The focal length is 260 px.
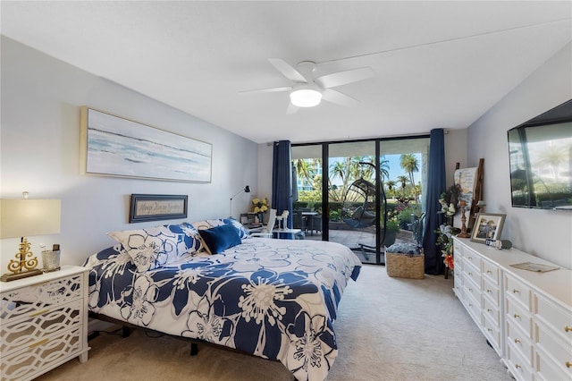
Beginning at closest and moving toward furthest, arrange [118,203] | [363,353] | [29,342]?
[29,342], [363,353], [118,203]

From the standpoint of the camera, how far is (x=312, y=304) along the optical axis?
5.66 feet

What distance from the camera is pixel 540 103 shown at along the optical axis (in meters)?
2.21

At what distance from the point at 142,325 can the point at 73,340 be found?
0.49 meters

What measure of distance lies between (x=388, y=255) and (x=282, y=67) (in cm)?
353

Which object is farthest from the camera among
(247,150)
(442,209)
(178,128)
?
(247,150)

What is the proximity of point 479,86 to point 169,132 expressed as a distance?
135 inches

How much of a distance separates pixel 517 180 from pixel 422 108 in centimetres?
137

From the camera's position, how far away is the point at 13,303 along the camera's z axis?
1907mm

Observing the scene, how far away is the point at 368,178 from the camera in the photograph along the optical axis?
4980 millimetres

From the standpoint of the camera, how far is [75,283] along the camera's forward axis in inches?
79.7

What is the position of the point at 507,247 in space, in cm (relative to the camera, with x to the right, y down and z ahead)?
(212, 54, 253)

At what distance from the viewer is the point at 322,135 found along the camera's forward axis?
15.7ft

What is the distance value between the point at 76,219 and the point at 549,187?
12.5 ft

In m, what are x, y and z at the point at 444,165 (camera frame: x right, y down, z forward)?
(2.62, -0.42, 4.36)

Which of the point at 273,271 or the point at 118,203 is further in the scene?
the point at 118,203

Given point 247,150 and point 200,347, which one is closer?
point 200,347

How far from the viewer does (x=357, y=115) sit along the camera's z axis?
3604mm

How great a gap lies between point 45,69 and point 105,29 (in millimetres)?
833

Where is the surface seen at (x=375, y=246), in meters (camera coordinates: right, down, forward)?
(1.68, 1.05, 4.94)

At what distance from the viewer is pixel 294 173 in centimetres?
543

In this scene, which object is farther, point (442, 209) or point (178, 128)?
point (442, 209)

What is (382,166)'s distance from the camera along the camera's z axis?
16.0 ft
